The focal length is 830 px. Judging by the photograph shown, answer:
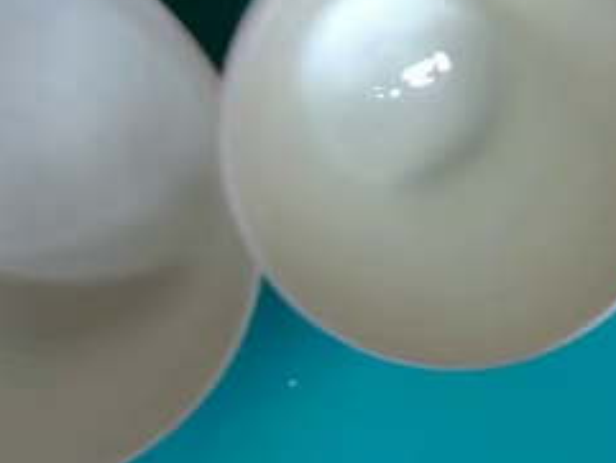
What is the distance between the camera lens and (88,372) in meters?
0.21

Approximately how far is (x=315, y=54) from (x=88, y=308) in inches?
3.30

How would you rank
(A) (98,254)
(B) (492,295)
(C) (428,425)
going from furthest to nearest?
(C) (428,425)
(A) (98,254)
(B) (492,295)

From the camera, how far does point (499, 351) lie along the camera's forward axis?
13.5 centimetres

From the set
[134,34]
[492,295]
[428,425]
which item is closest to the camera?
[492,295]

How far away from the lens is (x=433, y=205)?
0.655ft

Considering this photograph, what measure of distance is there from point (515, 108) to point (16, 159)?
0.387ft

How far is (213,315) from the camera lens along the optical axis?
18.8 centimetres

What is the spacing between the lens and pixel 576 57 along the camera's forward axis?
16.1 centimetres

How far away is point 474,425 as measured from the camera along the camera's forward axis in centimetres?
23.6

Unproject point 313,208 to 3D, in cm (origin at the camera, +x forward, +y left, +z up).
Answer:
(16.8, -0.2, 0.5)

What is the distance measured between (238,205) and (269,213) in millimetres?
12

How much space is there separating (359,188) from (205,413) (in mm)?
76

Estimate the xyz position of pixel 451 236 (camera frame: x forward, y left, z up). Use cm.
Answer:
(18.3, -3.2, -0.1)

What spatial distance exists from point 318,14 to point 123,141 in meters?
0.06

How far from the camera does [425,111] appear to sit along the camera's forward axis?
0.21 m

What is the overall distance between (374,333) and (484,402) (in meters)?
0.11

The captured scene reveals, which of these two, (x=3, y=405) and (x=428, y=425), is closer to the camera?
(x=3, y=405)

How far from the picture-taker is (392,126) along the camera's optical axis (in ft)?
0.68

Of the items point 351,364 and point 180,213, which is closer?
point 180,213

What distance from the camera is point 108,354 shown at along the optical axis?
0.21 metres

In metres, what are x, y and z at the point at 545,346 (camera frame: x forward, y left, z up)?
(0.133, -0.039, -0.019)

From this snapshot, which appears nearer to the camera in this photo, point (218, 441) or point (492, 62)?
point (492, 62)
